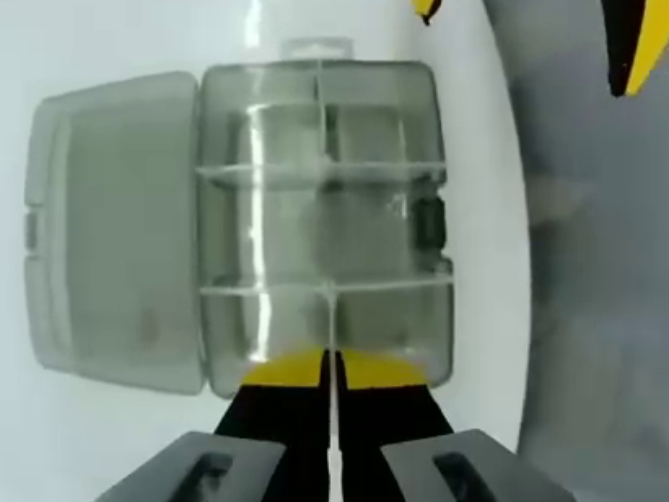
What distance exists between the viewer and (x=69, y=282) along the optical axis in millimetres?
170

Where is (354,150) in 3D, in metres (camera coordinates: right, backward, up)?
(0.012, -0.197, 0.058)

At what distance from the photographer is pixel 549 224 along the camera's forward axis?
0.22 m

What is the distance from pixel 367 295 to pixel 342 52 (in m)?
0.13

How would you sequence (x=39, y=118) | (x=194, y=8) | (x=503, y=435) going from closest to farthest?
(x=39, y=118) → (x=194, y=8) → (x=503, y=435)

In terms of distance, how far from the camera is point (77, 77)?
180mm

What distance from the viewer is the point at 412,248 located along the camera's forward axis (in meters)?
0.20

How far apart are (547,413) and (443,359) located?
0.470 feet

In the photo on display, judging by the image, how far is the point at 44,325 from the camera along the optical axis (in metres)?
0.15

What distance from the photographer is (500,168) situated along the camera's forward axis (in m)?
0.21

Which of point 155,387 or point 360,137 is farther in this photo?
point 360,137

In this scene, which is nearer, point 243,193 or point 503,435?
point 243,193

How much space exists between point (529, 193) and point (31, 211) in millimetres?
343

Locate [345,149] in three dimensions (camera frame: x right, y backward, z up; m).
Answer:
(0.007, -0.196, 0.059)

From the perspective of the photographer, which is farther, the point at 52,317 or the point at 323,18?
the point at 323,18

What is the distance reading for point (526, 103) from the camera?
8.65 inches

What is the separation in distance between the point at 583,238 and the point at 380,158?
16.2 cm

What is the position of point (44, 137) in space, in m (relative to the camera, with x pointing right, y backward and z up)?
(-0.179, -0.148, 0.062)

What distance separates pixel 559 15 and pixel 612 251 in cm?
17.6

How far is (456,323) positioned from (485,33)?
21.1 cm

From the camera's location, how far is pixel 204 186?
0.15m

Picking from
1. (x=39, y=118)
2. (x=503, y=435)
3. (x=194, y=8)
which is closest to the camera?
(x=39, y=118)

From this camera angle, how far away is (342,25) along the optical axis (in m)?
0.20
